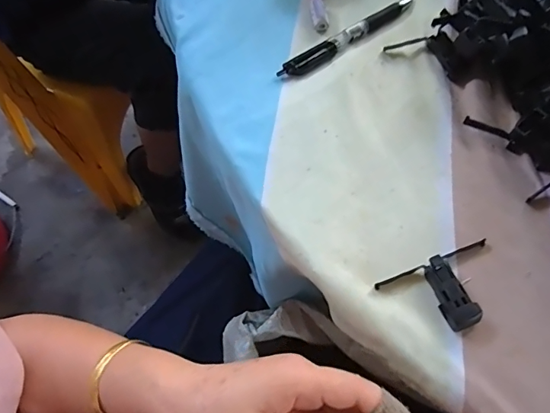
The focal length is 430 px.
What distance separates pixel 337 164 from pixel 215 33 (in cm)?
17.2

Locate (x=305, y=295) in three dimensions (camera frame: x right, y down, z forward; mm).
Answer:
(35, 101, 490)

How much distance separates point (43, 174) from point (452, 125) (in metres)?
1.296

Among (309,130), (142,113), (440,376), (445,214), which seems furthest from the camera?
(142,113)

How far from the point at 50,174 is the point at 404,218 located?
1.273 m

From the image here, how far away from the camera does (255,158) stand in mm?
336

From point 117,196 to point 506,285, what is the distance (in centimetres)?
108.6

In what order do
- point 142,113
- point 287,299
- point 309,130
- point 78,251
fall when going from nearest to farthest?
1. point 309,130
2. point 287,299
3. point 142,113
4. point 78,251

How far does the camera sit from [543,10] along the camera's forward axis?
1.064 feet

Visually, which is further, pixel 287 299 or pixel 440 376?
pixel 287 299

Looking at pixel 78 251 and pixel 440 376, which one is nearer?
pixel 440 376

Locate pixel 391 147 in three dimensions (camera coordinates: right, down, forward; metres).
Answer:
(0.092, -0.046, 0.335)

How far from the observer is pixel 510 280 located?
0.284 meters

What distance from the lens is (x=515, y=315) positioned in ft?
0.902

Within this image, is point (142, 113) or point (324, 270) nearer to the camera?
point (324, 270)

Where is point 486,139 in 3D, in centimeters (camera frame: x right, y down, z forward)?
(16.4, -5.2, 32.9)

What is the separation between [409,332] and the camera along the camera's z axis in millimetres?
276

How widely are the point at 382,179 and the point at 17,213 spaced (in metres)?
1.261

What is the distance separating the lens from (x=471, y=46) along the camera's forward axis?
336 millimetres

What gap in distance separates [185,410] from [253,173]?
0.169 meters

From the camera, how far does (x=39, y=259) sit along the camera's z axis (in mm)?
1199

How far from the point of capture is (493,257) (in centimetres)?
29.2

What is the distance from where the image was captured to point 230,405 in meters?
0.230
